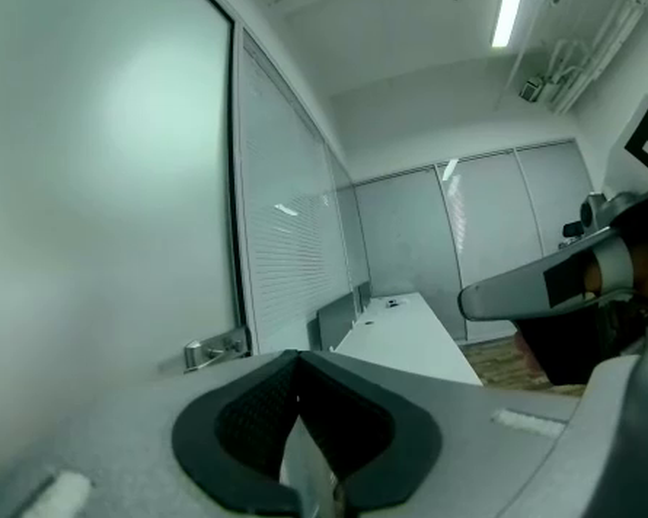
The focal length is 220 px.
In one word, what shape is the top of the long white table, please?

Rectangular

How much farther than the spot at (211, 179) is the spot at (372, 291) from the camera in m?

~2.15 m

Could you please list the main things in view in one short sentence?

A dark gripper, a frosted glass door, glass wall panels, a long white table, a ceiling light and part of a robotic device are in view.

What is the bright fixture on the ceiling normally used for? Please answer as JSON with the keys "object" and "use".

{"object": "ceiling light", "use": "lighting the room"}

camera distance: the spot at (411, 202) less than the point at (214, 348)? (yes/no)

no

